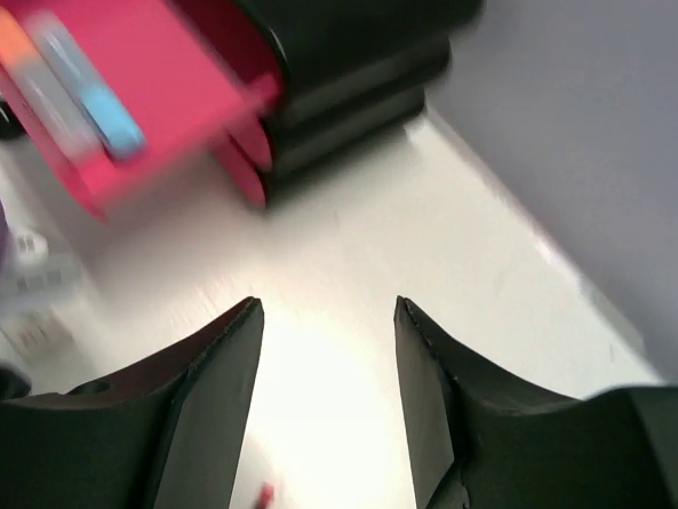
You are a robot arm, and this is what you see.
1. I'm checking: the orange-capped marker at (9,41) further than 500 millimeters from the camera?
No.
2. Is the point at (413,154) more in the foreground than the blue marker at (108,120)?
No.
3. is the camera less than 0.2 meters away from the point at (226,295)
No.
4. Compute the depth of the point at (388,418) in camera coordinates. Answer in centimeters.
36.1 centimeters.
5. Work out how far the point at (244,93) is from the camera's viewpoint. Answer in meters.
0.292 meters.
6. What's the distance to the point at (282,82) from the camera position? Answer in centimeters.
28.2 centimeters.
